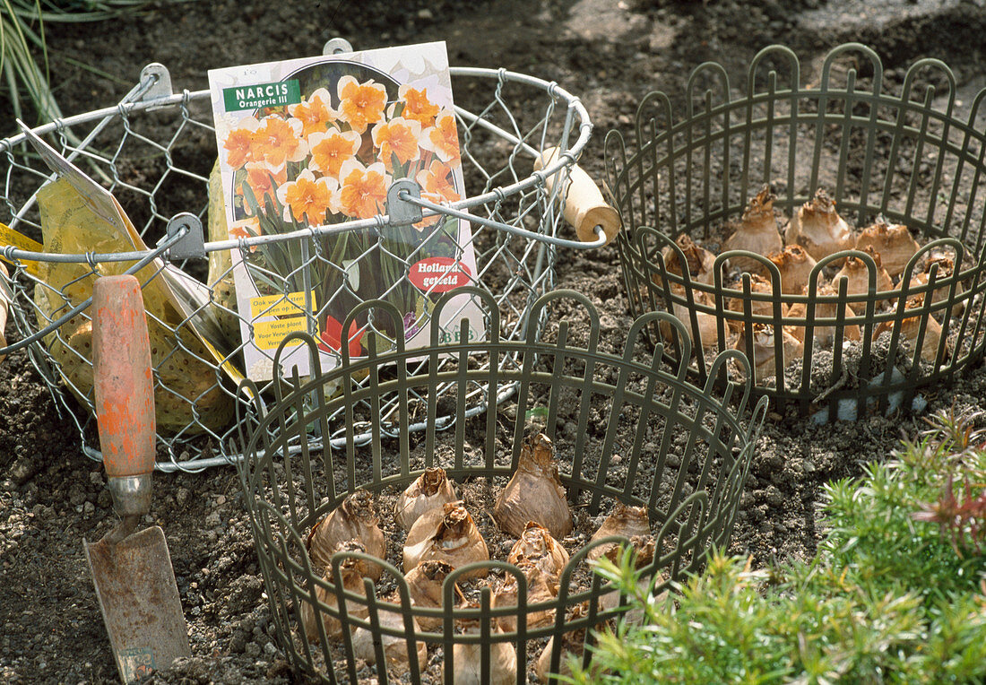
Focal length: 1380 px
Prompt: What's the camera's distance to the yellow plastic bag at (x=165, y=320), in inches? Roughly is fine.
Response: 31 inches

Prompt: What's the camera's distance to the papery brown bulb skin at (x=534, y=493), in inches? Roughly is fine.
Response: 28 inches

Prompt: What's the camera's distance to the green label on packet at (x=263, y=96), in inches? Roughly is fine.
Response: 32 inches

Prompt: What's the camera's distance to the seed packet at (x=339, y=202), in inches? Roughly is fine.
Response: 32 inches

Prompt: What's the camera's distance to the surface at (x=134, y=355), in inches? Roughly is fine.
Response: 26 inches

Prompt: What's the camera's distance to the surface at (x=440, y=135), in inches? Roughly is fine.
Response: 33 inches

